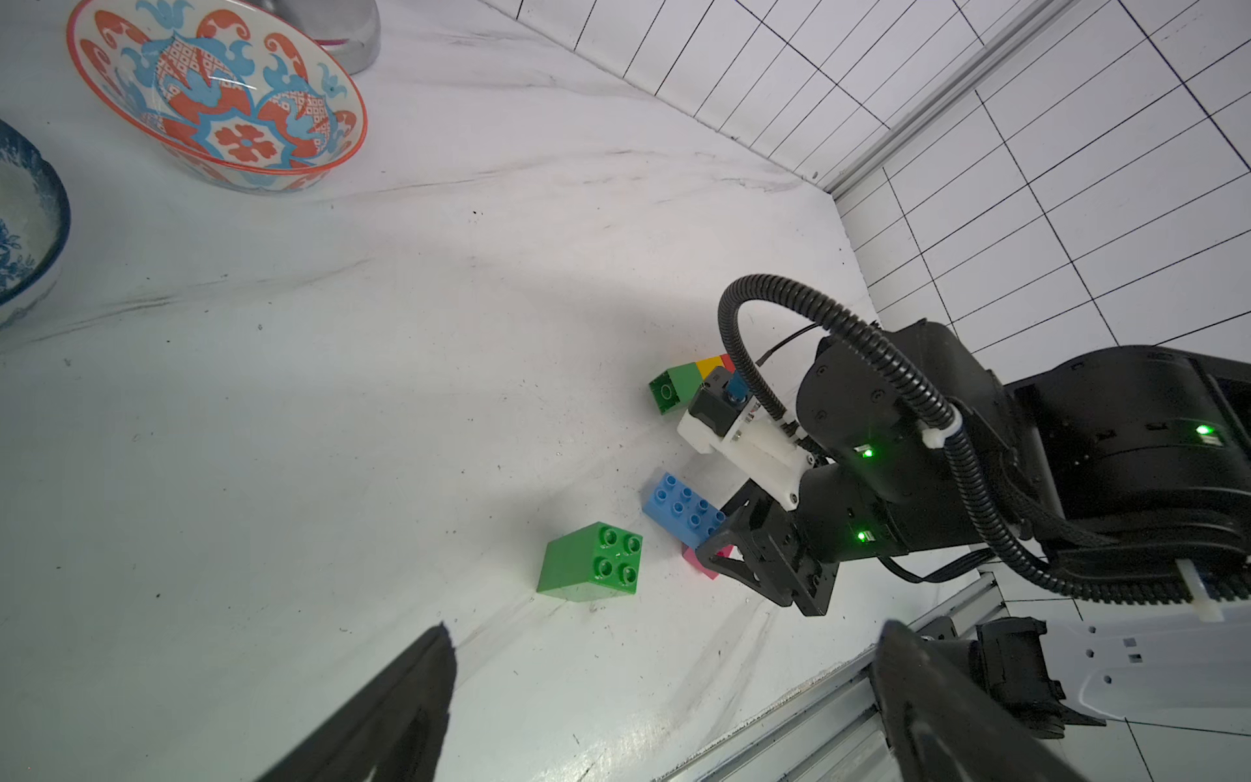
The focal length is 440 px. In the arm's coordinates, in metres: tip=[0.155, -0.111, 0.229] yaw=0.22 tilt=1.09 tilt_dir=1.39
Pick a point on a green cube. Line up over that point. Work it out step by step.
Green cube: pixel (593, 558)
Going straight down, the gripper lands at: (423, 643)
Gap right in the image ≈ 0.064 m
Gap up in the image ≈ 0.038 m
Image right, in the arm's axes = (cos(yaw), sin(yaw)) = (cos(0.22), sin(0.22)) = (0.976, 0.218)
Image up, in the arm's axes = (-sin(yaw), cos(yaw)) = (-0.218, 0.976)
Move = gap right × image right + gap up × image up = 0.064 × (0.976, 0.218) + 0.038 × (-0.218, 0.976) = (0.054, 0.051) m
Target = tip + move = (0.155, -0.111) + (0.054, 0.051) = (0.209, -0.060) m
Length of the move = √(0.054² + 0.051²) = 0.074 m
Already lined up (within 0.02 m)? 0.074 ≥ 0.02, so no
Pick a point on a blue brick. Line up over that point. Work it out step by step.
Blue brick: pixel (675, 506)
Going straight down, the gripper lands at: (423, 643)
Gap right in the image ≈ 0.161 m
Gap up in the image ≈ 0.089 m
Image right, in the arm's axes = (cos(yaw), sin(yaw)) = (cos(0.22), sin(0.22)) = (0.976, 0.218)
Image up, in the arm's axes = (-sin(yaw), cos(yaw)) = (-0.218, 0.976)
Move = gap right × image right + gap up × image up = 0.161 × (0.976, 0.218) + 0.089 × (-0.218, 0.976) = (0.138, 0.122) m
Target = tip + move = (0.155, -0.111) + (0.138, 0.122) = (0.293, 0.011) m
Length of the move = √(0.138² + 0.122²) = 0.184 m
Already lined up (within 0.02 m)? 0.184 ≥ 0.02, so no
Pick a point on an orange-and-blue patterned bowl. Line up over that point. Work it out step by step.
Orange-and-blue patterned bowl: pixel (210, 74)
Going straight down, the gripper lands at: (423, 643)
Gap right in the image ≈ -0.191 m
Gap up in the image ≈ 0.294 m
Image right, in the arm's axes = (cos(yaw), sin(yaw)) = (cos(0.22), sin(0.22)) = (0.976, 0.218)
Image up, in the arm's axes = (-sin(yaw), cos(yaw)) = (-0.218, 0.976)
Move = gap right × image right + gap up × image up = -0.191 × (0.976, 0.218) + 0.294 × (-0.218, 0.976) = (-0.251, 0.245) m
Target = tip + move = (0.155, -0.111) + (-0.251, 0.245) = (-0.096, 0.134) m
Length of the move = √((-0.251)² + 0.245²) = 0.351 m
Already lined up (within 0.02 m)? 0.351 ≥ 0.02, so no
